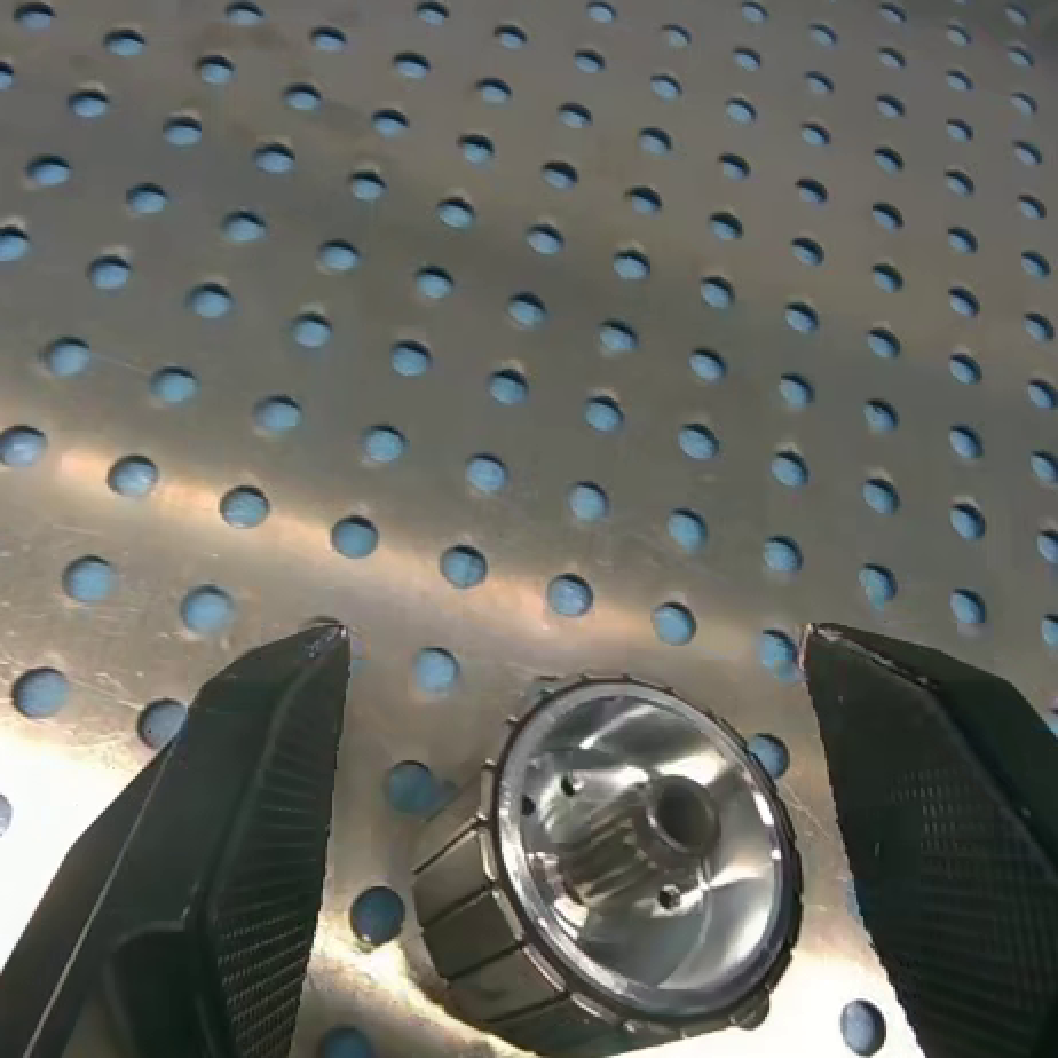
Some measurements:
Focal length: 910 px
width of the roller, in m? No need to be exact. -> 0.05
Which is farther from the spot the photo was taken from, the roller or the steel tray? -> steel tray
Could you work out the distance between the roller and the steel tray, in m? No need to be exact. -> 0.10
